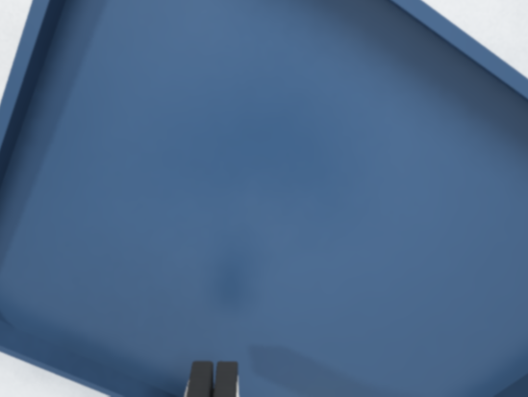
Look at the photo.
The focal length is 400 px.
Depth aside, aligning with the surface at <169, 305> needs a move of 0.016 m to the left and 0.014 m up.
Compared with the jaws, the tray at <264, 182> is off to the right.
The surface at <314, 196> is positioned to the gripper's right.
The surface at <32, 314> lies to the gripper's left.
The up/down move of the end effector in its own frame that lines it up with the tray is 0.062 m up.
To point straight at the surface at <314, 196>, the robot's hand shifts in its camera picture up.
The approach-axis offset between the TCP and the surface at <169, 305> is 0.016 m.
